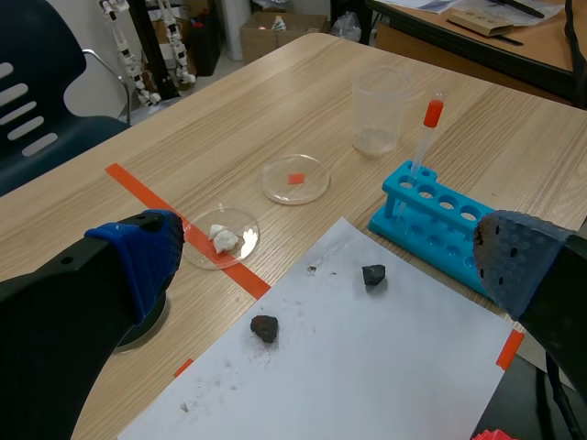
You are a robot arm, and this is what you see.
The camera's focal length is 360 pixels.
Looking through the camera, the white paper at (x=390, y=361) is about 31.7 cm away.
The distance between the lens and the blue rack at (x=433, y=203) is 33.7 cm.
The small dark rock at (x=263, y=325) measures 2.4 cm across.
